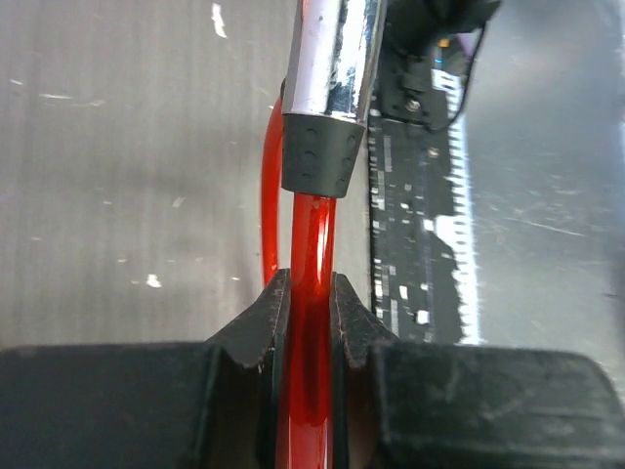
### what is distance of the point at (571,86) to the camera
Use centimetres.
The distance between the lens and the point at (571,86) is 54.6 centimetres.

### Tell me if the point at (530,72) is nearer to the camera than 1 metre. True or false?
true

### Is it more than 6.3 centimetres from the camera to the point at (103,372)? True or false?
false

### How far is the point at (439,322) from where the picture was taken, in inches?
Looking through the camera, the point at (439,322) is about 15.4 inches away.

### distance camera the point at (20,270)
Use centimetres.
In camera coordinates, the point at (20,270) has a depth of 25.7 centimetres.

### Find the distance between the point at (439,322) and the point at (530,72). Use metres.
The vector from the point at (439,322) to the point at (530,72) has a length of 0.370 metres.

